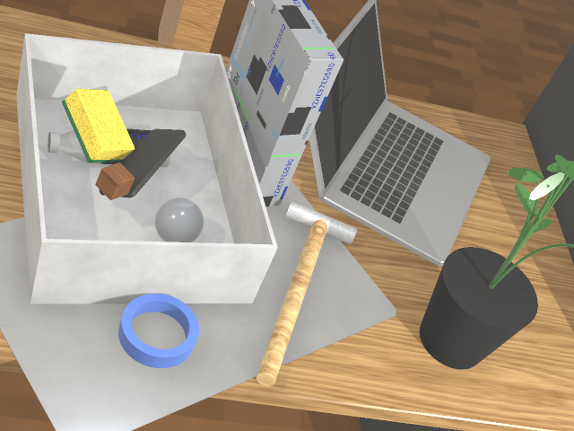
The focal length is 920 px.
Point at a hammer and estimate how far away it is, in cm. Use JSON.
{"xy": [300, 283], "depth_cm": 129.7}
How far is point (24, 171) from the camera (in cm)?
127.5
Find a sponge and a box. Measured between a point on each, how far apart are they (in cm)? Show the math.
Sponge: at (98, 125), depth ~ 127.7 cm
Box: at (280, 86), depth ~ 128.5 cm
Gap across the image ~ 25.9 cm
Depth gap = 128.5 - 127.7 = 0.8 cm
Straight-line distance = sqrt(gap across the image**2 + depth gap**2) = sqrt(25.9**2 + 0.8**2) = 25.9 cm
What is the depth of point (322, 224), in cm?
139.3
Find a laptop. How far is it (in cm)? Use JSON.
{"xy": [389, 154], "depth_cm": 158.7}
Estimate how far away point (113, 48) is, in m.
1.385
